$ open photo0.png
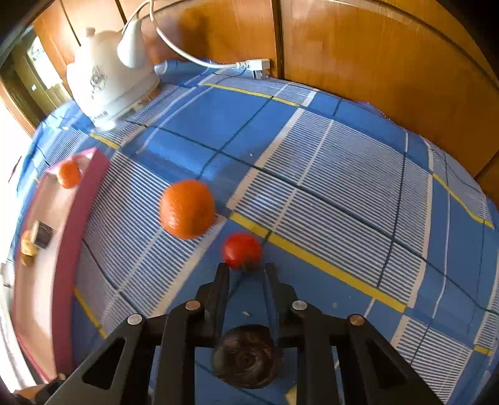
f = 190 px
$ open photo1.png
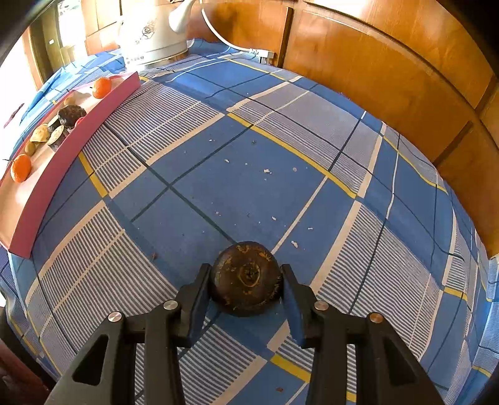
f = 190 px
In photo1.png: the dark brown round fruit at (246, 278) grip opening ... 40 mm.
